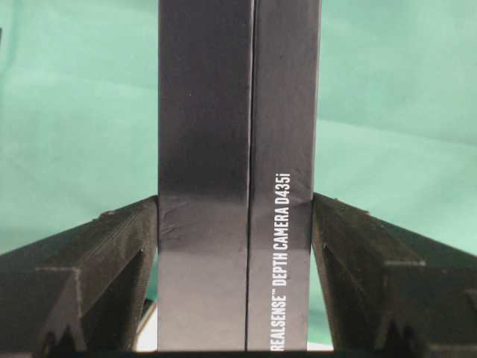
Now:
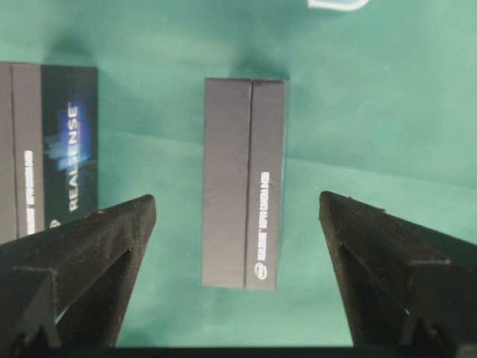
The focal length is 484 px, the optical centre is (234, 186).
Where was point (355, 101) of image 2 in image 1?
[351, 66]
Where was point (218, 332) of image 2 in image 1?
hidden
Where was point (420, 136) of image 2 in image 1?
[404, 97]
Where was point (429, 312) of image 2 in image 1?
on the gripper
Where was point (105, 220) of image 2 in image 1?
on the gripper
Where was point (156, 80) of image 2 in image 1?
hidden
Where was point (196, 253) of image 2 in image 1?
hidden
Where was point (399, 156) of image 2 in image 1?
[386, 114]
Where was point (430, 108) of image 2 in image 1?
[412, 74]
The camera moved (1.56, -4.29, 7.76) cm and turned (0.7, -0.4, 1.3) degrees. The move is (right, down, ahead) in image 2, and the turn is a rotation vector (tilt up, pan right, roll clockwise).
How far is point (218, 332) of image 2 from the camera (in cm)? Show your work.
Match in image 1: hidden, so can't triangulate
Depth ≈ 44.0 cm
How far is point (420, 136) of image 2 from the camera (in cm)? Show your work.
Match in image 1: (404, 97)
Lens distortion: small
Without the rotation = (404, 97) rotated by (-0.7, 0.4, -1.3) degrees = (405, 99)
Shift in y = 99 − 136 = -37 px
Pixels from centre = 99 − 186 = -87 px
Depth = (focal length × move down − pixels from centre × move ahead) / shift = (484 × (-4.29) − (-87) × 7.76) / (-37) = (-2076.36 − (-675.12)) / (-37) = -1401.24 / (-37) = 37.9 cm
